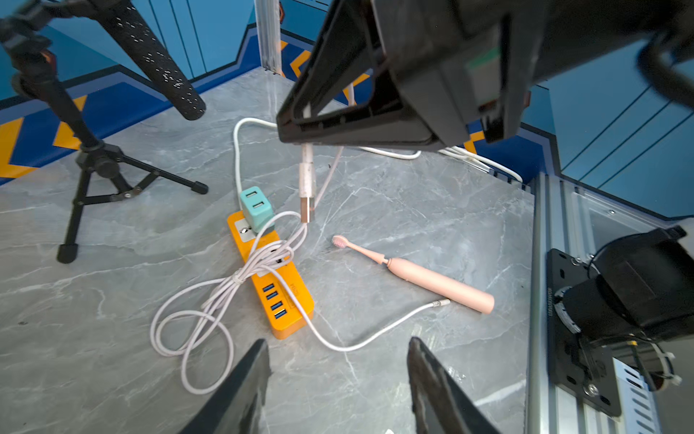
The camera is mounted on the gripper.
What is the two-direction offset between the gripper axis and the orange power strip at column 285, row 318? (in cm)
Left 5.7 cm, down 12.1 cm

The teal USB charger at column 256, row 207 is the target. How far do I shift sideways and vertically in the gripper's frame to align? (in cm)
Left 9.5 cm, down 3.3 cm

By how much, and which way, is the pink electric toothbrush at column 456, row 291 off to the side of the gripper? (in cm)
Right 15.1 cm

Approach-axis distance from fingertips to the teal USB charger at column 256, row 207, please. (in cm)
Approximately 19.0 cm

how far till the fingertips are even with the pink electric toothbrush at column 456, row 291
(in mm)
Approximately 174 mm

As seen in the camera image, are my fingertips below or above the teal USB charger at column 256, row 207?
Below

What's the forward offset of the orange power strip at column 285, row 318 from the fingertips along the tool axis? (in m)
Approximately 0.119 m

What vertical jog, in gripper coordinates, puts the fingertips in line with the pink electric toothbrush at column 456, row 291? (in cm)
Down 13.9 cm

